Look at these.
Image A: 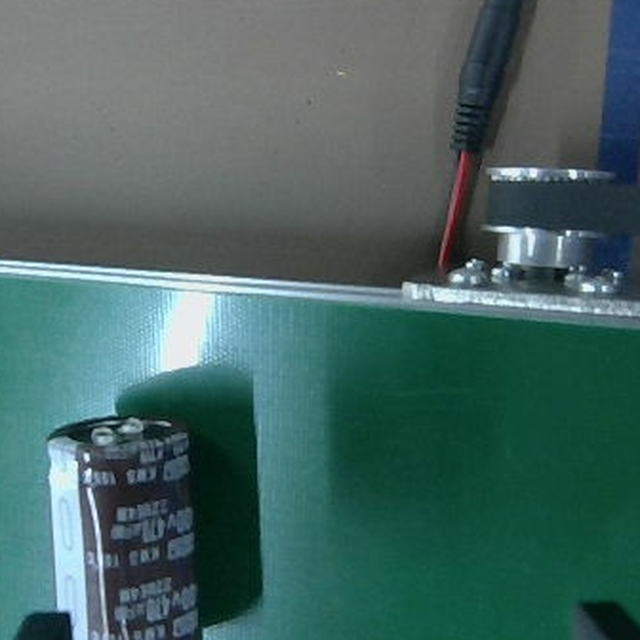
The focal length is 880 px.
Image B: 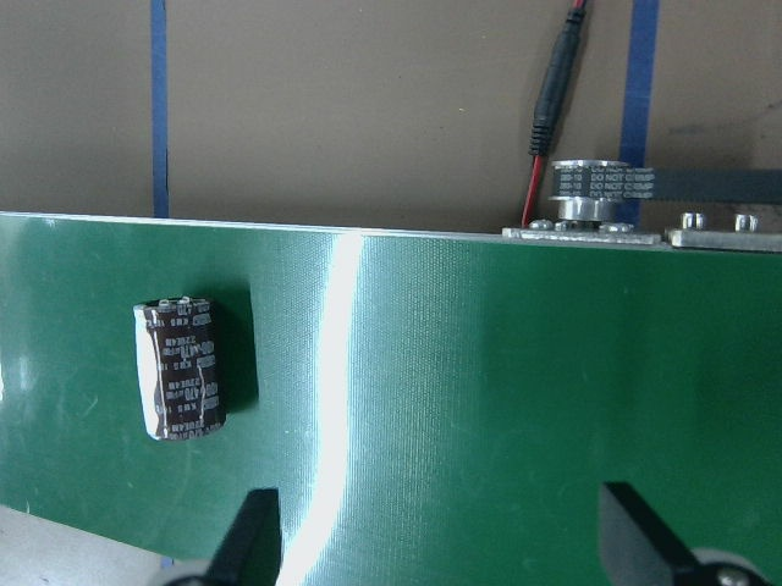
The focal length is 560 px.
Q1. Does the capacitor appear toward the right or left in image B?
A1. Left

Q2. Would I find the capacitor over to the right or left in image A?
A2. Left

